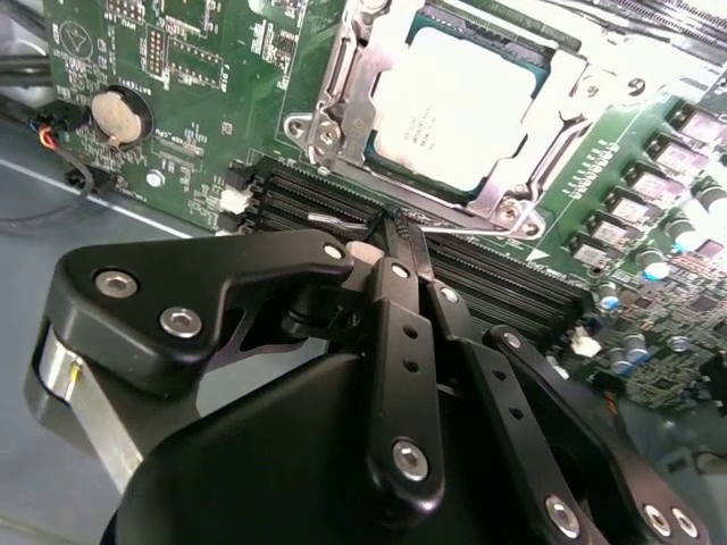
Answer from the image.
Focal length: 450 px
Along the camera's viewing axis, the motherboard seen at (x=170, y=57) is 16 centimeters out.
Along the camera's viewing axis, the point at (x=301, y=38) is 14 centimeters out.
Along the camera's viewing axis, the point at (x=705, y=276) is 17 centimeters out.
Along the camera's viewing axis, the point at (x=462, y=527) is 7 centimeters out.
Along the camera's viewing axis, the point at (x=658, y=434) is 21 centimeters out.
